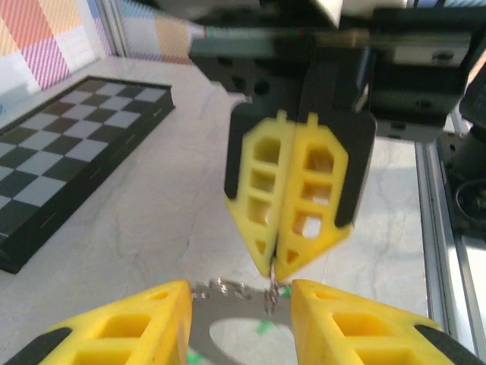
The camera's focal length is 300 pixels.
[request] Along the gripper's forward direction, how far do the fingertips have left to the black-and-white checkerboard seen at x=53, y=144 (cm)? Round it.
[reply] That'd be 31cm.
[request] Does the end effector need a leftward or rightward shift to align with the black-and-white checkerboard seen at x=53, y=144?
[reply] Pretty sure it's left.
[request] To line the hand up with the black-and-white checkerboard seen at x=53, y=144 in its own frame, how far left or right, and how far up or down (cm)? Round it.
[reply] It's 25cm left and 5cm down.
